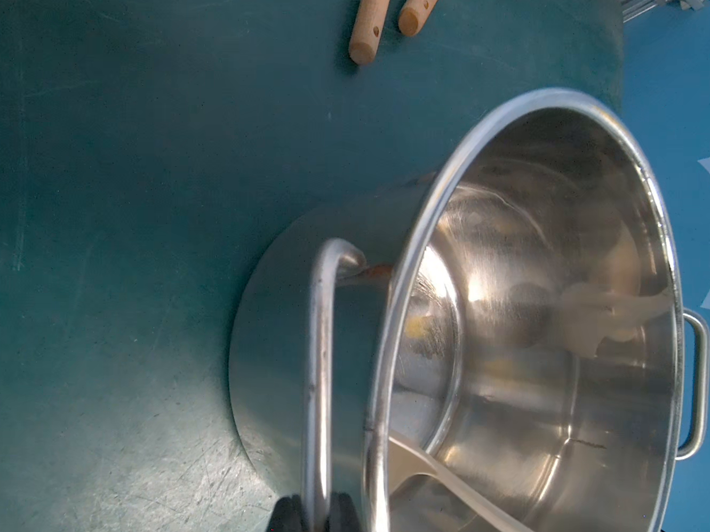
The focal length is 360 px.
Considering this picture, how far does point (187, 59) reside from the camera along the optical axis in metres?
0.224

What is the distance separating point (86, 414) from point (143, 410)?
3.0 centimetres

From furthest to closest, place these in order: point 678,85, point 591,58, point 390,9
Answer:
point 678,85 > point 591,58 > point 390,9

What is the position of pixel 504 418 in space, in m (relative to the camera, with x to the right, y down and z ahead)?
(0.122, 0.118, 0.304)

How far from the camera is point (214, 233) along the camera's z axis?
0.234m

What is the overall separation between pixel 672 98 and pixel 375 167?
60.5 cm

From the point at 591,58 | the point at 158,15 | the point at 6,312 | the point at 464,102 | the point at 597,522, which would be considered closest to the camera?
the point at 6,312

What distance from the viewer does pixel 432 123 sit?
360 mm

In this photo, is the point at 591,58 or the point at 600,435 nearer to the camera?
the point at 600,435

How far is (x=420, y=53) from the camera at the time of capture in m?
0.349

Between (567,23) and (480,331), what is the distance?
0.438 m

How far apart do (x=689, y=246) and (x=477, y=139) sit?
0.678 metres

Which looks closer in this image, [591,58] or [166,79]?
[166,79]

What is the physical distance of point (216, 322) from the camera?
23.4 centimetres

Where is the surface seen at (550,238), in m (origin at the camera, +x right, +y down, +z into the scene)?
(0.134, -0.017, 0.263)

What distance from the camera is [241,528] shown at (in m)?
0.245

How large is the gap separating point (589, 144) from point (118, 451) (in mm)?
300

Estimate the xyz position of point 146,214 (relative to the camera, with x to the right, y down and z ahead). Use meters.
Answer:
(-0.128, -0.030, 0.210)

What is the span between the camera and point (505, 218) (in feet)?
0.890

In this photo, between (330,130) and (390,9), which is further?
(390,9)

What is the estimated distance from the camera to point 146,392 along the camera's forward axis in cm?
20.9

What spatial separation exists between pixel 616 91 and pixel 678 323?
1.675ft

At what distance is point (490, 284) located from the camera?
1.012 feet
